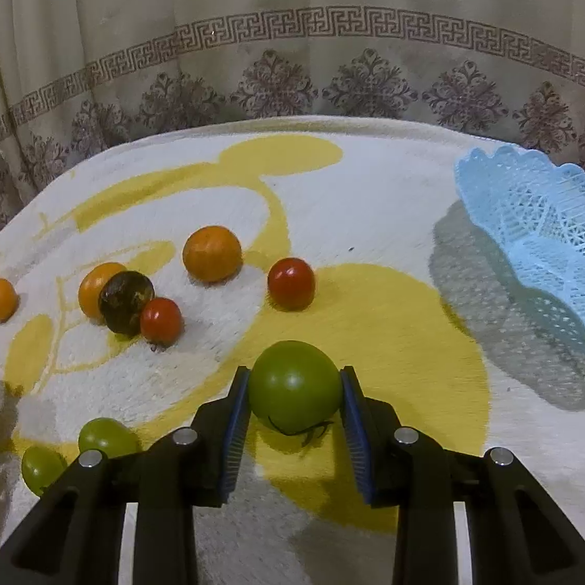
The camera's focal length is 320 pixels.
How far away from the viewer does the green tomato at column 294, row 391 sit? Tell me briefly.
Looks like 0.102 m.
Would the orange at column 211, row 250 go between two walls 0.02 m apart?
no
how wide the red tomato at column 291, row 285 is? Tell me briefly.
Around 0.027 m across.
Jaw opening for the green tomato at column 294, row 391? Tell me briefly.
Somewhere near 0.032 m.
